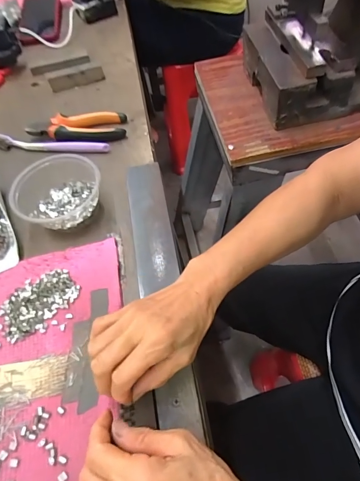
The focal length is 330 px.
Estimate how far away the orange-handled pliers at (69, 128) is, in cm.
51.7
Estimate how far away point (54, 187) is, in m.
0.400
